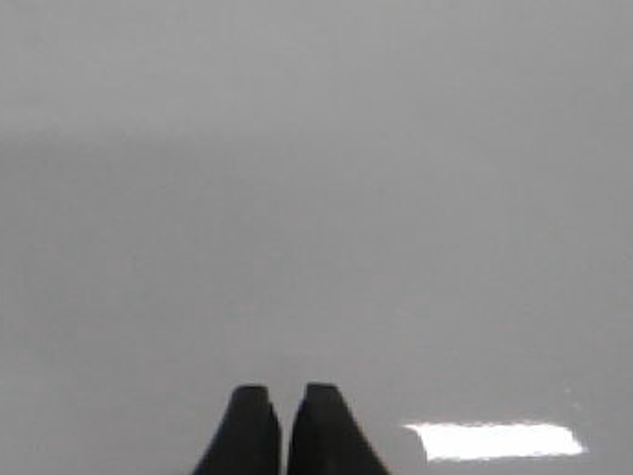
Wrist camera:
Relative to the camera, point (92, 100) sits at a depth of 6 in.
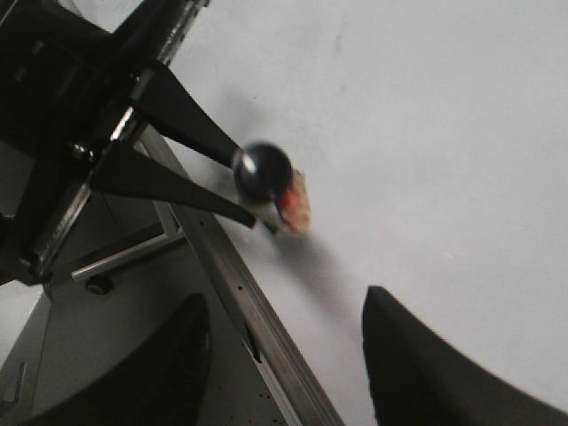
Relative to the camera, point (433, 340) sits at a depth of 3 in.
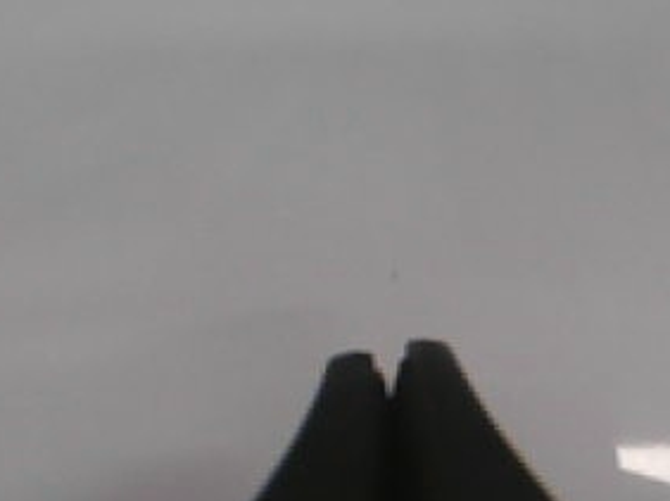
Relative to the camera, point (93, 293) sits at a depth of 7 in.
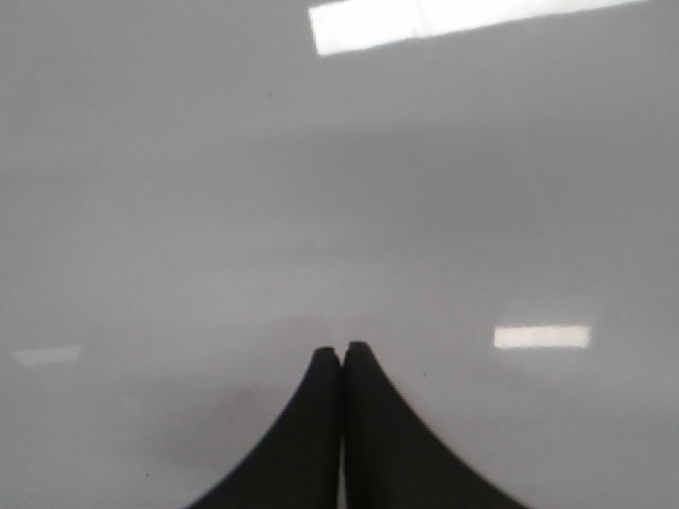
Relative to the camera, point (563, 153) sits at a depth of 6 in.
